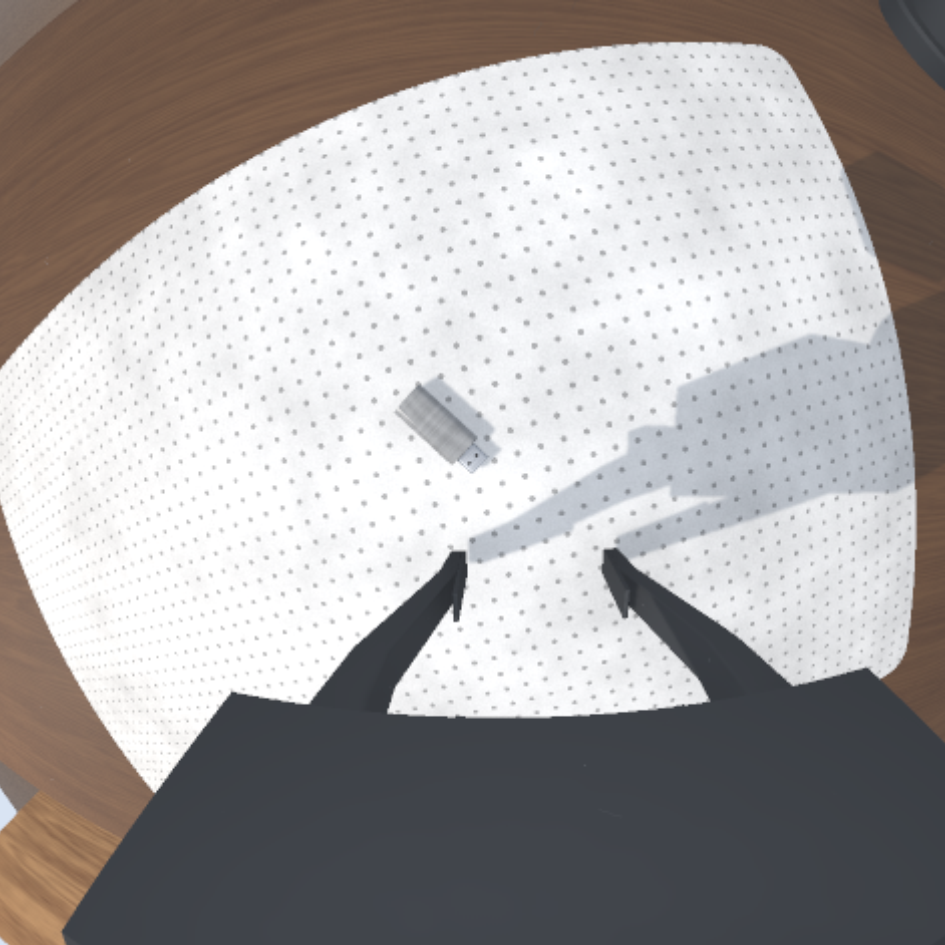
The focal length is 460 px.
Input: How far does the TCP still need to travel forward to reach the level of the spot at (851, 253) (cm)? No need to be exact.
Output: Looks like 1 centimeter.
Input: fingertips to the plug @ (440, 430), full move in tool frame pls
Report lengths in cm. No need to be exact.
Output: Head 3 centimeters to the left, 5 centimeters up and 0 centimeters back.
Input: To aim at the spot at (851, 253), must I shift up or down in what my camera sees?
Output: Up, in its own frame.
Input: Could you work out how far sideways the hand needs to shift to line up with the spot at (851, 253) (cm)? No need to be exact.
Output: Something like 14 centimeters to the right.
